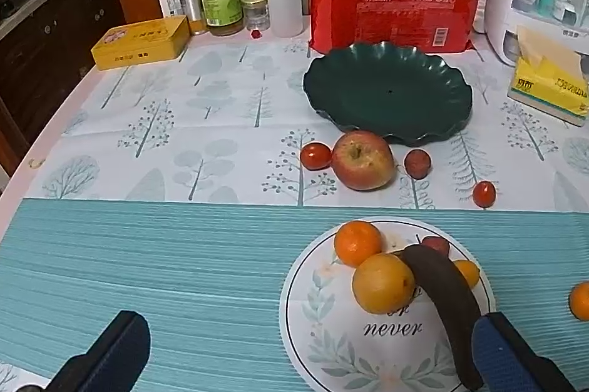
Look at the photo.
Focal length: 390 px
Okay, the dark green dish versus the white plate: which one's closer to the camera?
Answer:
The white plate.
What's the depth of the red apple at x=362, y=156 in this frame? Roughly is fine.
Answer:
Approx. 40 cm.
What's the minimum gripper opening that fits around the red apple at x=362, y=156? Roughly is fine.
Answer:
Approx. 6 cm.
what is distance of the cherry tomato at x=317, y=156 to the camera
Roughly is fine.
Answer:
Approx. 44 cm.
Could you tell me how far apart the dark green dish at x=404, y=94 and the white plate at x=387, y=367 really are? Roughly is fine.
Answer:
Approx. 39 cm.
